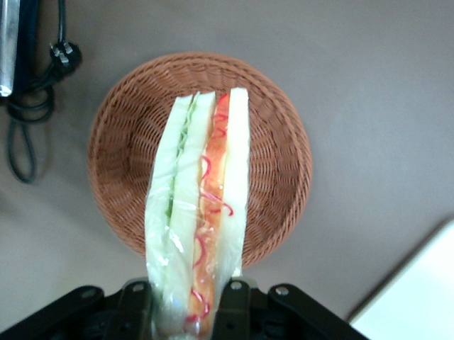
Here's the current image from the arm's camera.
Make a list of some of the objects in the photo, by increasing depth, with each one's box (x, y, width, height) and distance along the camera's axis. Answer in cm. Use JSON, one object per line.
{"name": "black power cord", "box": [6, 0, 76, 183], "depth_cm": 36.3}
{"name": "brown wicker basket", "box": [89, 52, 222, 214], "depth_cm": 38.3}

